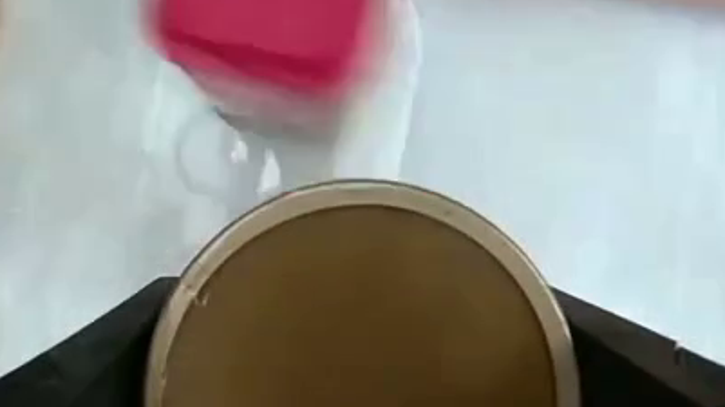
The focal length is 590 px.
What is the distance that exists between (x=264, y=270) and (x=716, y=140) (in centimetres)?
19.7

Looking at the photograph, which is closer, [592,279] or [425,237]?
[425,237]

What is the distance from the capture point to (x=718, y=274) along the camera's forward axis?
217 mm

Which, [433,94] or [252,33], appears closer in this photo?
[252,33]

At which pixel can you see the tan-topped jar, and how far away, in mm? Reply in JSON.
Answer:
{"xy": [358, 366], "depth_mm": 79}

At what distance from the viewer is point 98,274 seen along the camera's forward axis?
0.196m

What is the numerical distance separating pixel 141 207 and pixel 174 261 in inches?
0.88

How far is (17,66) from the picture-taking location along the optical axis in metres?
0.198

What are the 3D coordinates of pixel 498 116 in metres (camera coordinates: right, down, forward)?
(0.046, -0.030, 0.212)

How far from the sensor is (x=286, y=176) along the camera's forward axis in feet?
0.670

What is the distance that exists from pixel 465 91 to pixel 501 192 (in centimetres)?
3.8

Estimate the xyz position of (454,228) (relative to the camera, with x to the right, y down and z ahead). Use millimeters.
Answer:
(12, 3, 83)

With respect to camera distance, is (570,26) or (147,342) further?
(570,26)

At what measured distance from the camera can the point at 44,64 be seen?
199 millimetres

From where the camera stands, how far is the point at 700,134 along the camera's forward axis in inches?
8.61

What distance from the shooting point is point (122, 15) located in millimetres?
202

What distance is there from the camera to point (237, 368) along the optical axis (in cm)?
7.7

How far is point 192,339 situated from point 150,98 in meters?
0.147
